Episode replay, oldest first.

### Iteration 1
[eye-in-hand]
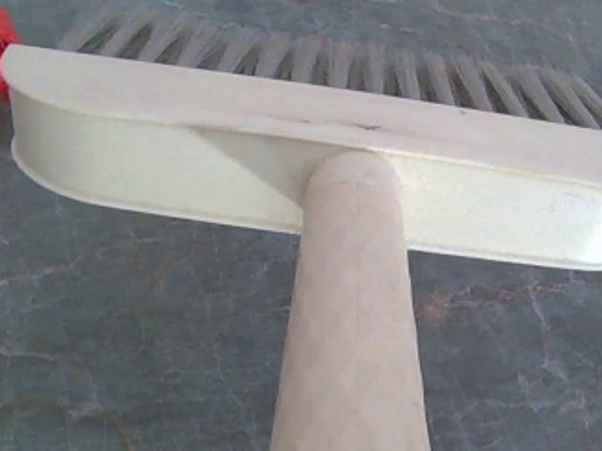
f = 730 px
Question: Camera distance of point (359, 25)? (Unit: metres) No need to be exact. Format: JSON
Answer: {"result_m": 0.41}

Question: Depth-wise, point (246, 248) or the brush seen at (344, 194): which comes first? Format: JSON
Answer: {"result": "brush seen at (344, 194)"}

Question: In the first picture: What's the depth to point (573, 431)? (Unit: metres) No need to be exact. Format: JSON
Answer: {"result_m": 0.32}


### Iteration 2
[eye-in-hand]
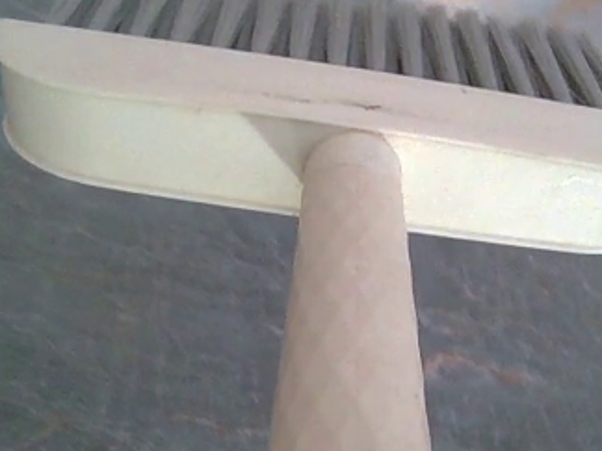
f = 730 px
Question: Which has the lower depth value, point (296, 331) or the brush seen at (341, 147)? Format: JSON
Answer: {"result": "point (296, 331)"}

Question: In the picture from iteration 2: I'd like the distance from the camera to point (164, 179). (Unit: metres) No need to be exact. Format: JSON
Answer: {"result_m": 0.16}

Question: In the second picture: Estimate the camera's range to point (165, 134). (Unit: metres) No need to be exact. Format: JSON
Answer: {"result_m": 0.15}

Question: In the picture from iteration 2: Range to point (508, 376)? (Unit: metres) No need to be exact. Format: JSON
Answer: {"result_m": 0.42}

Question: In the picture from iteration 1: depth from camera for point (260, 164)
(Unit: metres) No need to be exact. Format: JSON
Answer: {"result_m": 0.15}

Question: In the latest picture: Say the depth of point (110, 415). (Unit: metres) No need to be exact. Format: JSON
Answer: {"result_m": 0.27}

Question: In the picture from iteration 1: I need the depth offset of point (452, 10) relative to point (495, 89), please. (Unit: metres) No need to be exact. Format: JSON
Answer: {"result_m": 0.28}

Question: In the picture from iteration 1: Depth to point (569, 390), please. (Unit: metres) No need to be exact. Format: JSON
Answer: {"result_m": 0.33}

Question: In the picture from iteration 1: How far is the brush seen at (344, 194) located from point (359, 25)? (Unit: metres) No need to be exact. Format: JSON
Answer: {"result_m": 0.30}

